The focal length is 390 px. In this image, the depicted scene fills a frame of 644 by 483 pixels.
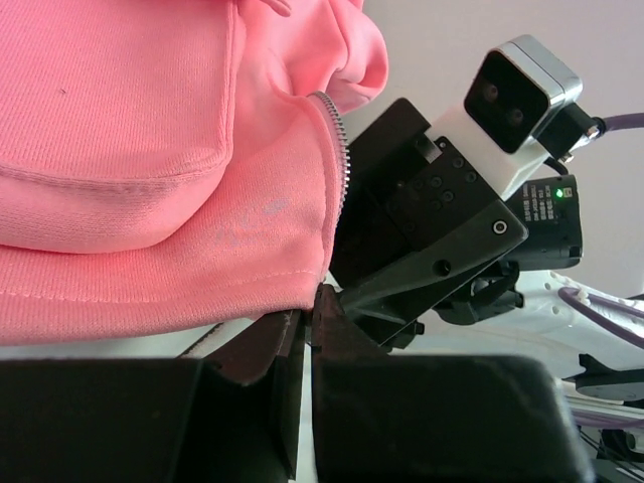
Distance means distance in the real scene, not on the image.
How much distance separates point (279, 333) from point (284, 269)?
4.3 centimetres

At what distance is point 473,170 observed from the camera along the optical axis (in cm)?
20.5

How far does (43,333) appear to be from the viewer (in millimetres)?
108

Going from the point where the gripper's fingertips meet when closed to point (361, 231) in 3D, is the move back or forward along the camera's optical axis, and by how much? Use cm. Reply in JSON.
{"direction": "forward", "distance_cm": 8.0}

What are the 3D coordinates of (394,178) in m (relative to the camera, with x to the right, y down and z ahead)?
(0.039, -0.038, 0.221)

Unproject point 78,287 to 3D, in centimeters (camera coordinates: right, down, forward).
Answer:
(-7.3, 1.2, 11.6)

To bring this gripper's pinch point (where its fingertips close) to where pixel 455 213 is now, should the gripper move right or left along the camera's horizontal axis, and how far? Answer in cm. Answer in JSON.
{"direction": "right", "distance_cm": 7.5}

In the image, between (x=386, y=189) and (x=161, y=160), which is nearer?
(x=161, y=160)

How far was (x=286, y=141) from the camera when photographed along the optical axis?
0.167 m

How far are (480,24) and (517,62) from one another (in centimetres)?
58.4

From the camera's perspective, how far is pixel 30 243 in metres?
0.113

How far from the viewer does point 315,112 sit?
17.2 centimetres

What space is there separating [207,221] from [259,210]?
0.062 feet

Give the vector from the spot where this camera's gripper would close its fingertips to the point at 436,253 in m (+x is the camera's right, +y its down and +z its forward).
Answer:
(0.061, -0.013, 0.044)

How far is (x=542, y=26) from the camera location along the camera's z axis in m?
0.636

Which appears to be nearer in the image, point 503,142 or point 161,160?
point 161,160

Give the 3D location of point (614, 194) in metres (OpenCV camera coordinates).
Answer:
(0.467, -0.084, 0.626)

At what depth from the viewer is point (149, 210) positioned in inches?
5.03

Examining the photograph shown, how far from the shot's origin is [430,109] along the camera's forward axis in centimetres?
71.5

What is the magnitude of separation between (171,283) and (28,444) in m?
0.102

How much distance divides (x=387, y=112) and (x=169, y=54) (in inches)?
4.41

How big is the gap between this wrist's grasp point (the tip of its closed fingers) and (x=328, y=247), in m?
0.018

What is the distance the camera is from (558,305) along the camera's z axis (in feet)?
1.208

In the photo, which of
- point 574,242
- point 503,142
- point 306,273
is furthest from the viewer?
point 574,242

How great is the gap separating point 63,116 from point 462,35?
0.707 meters

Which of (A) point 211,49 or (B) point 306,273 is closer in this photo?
(B) point 306,273

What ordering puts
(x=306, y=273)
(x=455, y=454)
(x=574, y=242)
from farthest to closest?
(x=574, y=242), (x=306, y=273), (x=455, y=454)
